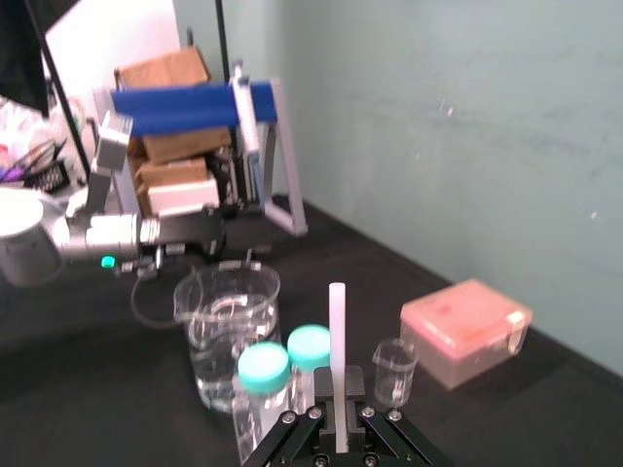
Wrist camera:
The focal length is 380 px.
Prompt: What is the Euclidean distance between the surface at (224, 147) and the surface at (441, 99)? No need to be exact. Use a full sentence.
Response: The Euclidean distance from the surface at (224, 147) to the surface at (441, 99) measures 1358mm.

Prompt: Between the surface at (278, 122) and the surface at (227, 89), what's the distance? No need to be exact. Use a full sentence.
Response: The actual distance between the surface at (278, 122) and the surface at (227, 89) is close to 105mm.

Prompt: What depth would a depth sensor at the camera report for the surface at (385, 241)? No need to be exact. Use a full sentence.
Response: The camera's distance to the surface at (385, 241) comes out to 1140mm.

